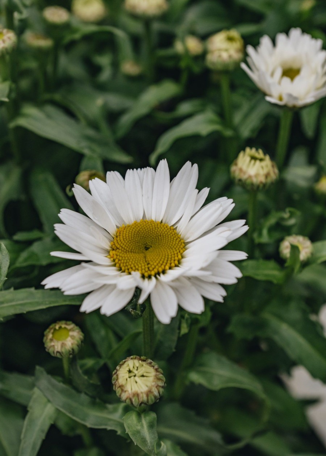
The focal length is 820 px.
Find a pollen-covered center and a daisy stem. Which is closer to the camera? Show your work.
Pollen-covered center: at (146, 248), depth ≈ 29.3 cm
Daisy stem: at (252, 220), depth ≈ 34.1 cm
Comparison: 29.3 < 34.1
Closer to the camera: pollen-covered center
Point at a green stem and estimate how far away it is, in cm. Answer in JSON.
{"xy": [186, 361], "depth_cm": 33.9}
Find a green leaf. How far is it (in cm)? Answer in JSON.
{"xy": [68, 132], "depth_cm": 37.4}
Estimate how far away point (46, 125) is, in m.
0.370
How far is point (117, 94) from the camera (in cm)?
43.0
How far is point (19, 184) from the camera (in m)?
0.383
